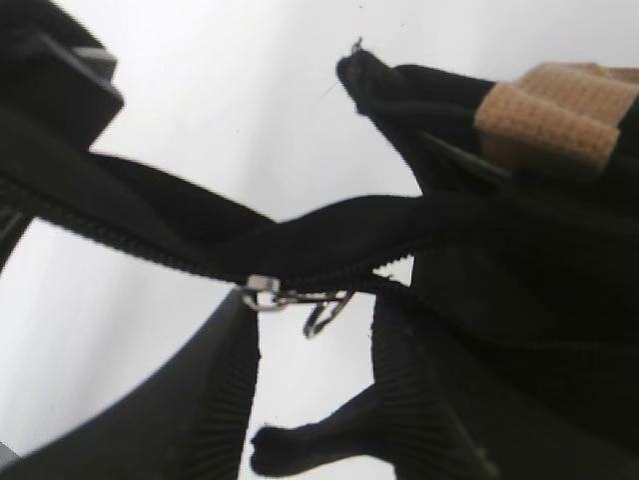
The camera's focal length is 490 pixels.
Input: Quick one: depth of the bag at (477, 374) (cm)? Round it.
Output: 8
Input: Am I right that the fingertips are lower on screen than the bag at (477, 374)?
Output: no
